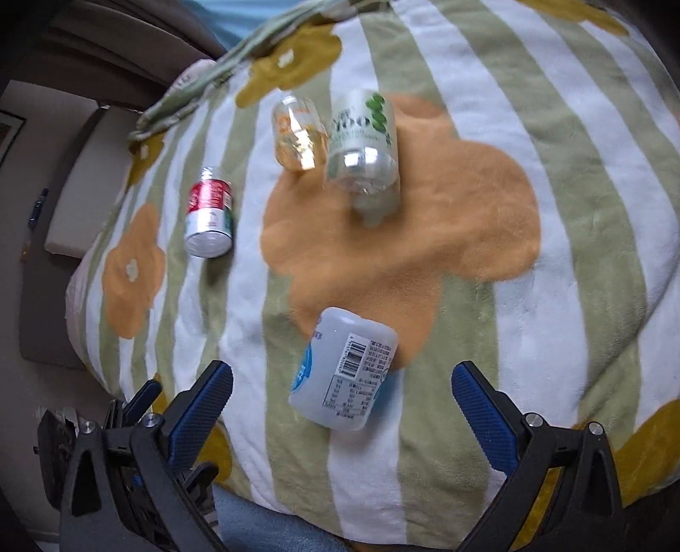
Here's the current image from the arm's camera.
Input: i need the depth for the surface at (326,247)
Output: Approx. 23.5 cm.
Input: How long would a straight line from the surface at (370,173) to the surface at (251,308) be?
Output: Approx. 17.6 cm.
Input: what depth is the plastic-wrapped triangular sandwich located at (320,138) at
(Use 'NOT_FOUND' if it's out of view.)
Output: NOT_FOUND
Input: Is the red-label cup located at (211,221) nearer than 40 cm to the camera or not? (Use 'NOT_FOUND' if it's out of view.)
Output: Yes.
